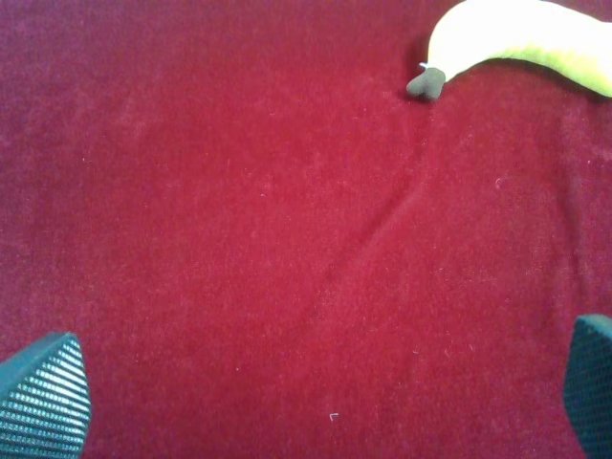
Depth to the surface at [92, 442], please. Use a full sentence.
In this image, the depth of the surface at [92, 442] is roughly 34.2 centimeters.

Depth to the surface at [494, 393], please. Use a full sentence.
In this image, the depth of the surface at [494, 393] is roughly 36.3 centimeters.

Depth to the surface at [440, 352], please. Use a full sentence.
In this image, the depth of the surface at [440, 352] is roughly 37.6 centimeters.

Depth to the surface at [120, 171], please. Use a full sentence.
In this image, the depth of the surface at [120, 171] is roughly 44.8 centimeters.

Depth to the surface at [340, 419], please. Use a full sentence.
In this image, the depth of the surface at [340, 419] is roughly 35.2 centimeters.

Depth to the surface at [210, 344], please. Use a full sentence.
In this image, the depth of the surface at [210, 344] is roughly 37.5 centimeters.

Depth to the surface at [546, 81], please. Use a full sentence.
From the lens, the surface at [546, 81] is about 50.8 centimeters away.

